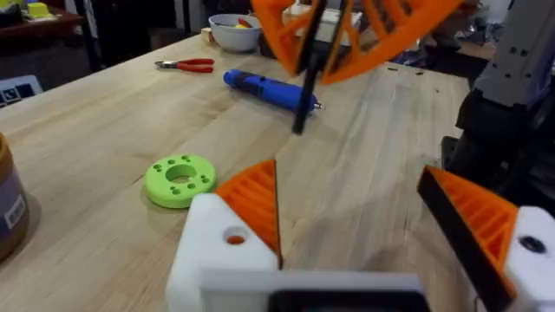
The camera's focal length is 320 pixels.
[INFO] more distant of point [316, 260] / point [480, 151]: point [480, 151]
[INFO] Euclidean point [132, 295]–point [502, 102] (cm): 45.7
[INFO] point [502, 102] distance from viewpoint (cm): 37.9
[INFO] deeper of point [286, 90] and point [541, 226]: point [286, 90]
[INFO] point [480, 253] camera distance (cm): 17.2
